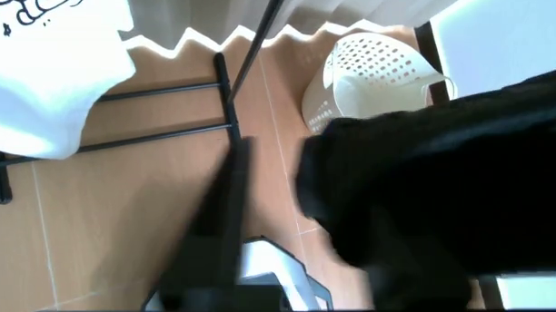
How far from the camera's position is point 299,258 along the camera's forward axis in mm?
1135

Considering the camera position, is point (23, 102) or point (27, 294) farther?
point (27, 294)

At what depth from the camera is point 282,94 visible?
4.017 ft

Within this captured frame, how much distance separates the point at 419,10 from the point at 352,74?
442mm

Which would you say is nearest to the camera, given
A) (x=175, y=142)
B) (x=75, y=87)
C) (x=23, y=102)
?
(x=23, y=102)

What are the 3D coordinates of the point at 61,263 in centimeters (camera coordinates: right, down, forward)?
(-68.6, 34.1, 91.5)

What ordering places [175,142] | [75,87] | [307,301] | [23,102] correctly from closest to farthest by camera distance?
1. [23,102]
2. [75,87]
3. [307,301]
4. [175,142]

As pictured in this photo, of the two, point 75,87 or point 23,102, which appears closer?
point 23,102

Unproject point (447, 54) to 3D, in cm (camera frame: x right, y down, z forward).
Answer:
(79.2, -47.5, 138.9)

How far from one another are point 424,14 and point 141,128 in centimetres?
134.8

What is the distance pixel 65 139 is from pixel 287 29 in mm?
940

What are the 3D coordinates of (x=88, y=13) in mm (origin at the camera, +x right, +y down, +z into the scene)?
(-319, -241, 489)

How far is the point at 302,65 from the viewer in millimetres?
1280

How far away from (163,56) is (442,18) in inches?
49.90

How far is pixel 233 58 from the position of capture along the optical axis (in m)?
1.188

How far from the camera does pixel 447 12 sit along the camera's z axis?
1367 millimetres

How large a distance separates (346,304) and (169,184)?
0.828m

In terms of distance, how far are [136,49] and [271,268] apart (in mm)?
900

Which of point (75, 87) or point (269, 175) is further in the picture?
point (269, 175)

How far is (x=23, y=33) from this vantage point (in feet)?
1.332

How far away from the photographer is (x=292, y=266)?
2.824 feet

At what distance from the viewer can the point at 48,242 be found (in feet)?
2.995

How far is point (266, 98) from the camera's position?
47.22 inches
